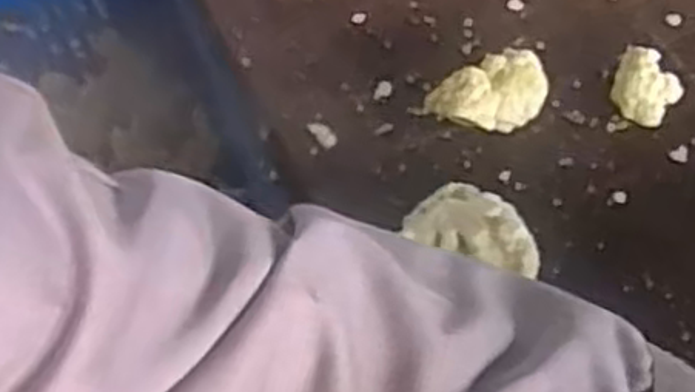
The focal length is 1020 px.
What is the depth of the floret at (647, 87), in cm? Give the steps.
Endpoints: (661, 57), (618, 113)
Real span ~ 4.6 cm
Span in pixels = sqrt((661 - 618)**2 + (113 - 57)**2) = 71 px
Distance = focal length * real span / span in pixels = 1020 * 4.6 / 71 = 66.1 cm
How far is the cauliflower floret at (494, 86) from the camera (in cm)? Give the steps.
Endpoints: (424, 112), (536, 54)
Real span ~ 8.1 cm
Span in pixels = sqrt((536 - 424)**2 + (112 - 54)**2) = 126 px
Distance = focal length * real span / span in pixels = 1020 * 8.1 / 126 = 65.6 cm
